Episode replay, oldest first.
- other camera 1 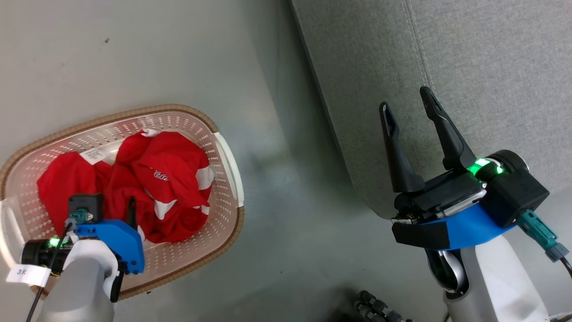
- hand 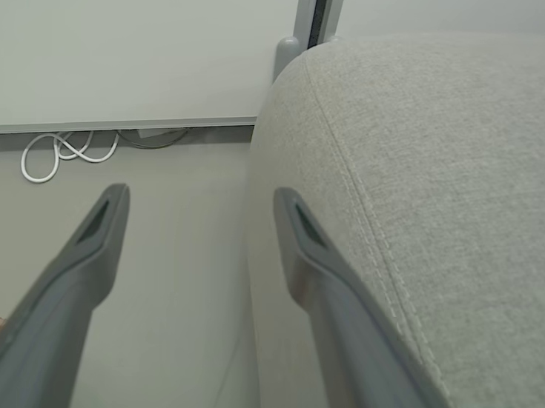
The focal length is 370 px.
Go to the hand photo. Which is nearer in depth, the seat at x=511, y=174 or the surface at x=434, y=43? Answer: the seat at x=511, y=174
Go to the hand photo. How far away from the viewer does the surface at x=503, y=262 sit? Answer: 17.3 cm
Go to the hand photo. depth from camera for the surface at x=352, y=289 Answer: 7.4 cm
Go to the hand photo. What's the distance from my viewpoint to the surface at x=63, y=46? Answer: 53.5 cm
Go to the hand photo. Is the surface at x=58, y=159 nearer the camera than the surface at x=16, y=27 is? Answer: no
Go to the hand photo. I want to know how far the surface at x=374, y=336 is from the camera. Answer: 6.7 cm
